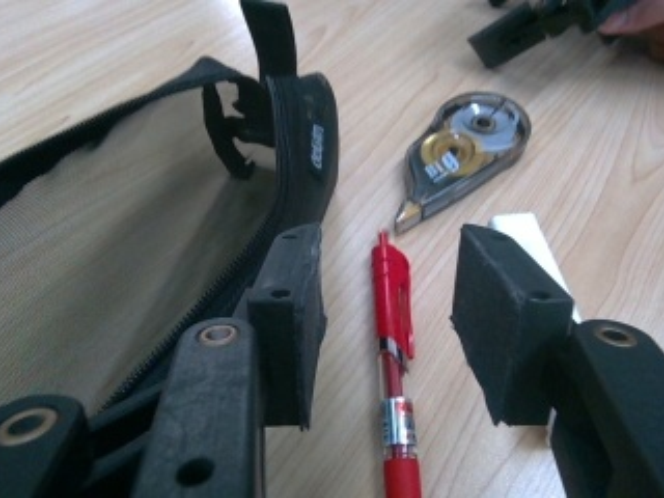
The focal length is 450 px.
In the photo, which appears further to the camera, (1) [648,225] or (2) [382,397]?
(1) [648,225]

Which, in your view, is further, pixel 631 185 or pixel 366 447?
pixel 631 185

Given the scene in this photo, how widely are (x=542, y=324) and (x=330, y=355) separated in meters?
0.113

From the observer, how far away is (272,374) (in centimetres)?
7.8

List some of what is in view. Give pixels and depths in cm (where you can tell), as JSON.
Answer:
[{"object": "white stick-shaped eraser", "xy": [528, 235]}, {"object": "black mesh pencil case", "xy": [65, 258]}, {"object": "clear correction tape roller", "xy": [465, 150]}, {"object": "red pen", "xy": [393, 333], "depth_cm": 16.9}]

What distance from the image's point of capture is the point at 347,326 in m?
0.183

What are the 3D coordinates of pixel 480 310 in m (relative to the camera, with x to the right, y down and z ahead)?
(0.030, 0.012, 0.089)

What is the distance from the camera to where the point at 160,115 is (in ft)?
0.881

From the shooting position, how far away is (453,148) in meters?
0.221

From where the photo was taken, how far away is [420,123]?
0.253 metres

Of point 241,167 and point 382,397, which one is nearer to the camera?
point 382,397

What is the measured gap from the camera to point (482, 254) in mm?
89

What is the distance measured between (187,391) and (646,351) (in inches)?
2.60

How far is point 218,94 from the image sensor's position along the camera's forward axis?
19.9 cm

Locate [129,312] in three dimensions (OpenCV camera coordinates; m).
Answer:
(-0.085, 0.027, 0.193)

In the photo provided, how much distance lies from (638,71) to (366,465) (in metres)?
0.286

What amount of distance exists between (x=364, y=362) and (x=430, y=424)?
0.033 m

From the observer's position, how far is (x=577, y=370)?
2.62 inches
